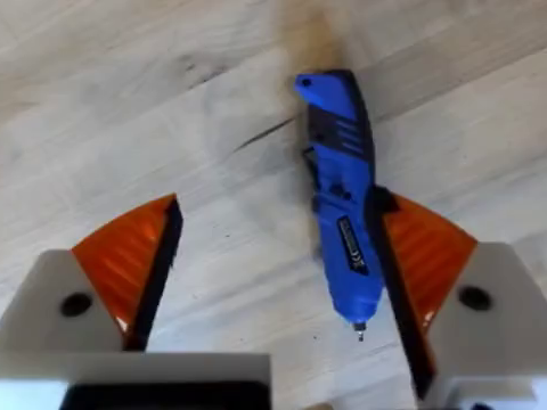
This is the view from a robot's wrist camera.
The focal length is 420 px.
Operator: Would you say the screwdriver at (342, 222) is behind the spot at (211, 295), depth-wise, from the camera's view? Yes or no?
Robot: no
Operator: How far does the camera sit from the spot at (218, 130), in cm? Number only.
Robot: 35.3
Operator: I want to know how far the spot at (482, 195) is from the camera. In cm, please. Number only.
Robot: 35.9
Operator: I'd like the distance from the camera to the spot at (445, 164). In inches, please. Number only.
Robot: 14.0
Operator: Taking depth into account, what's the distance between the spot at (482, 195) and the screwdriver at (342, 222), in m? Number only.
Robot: 0.132
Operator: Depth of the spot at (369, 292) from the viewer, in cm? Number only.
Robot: 33.2
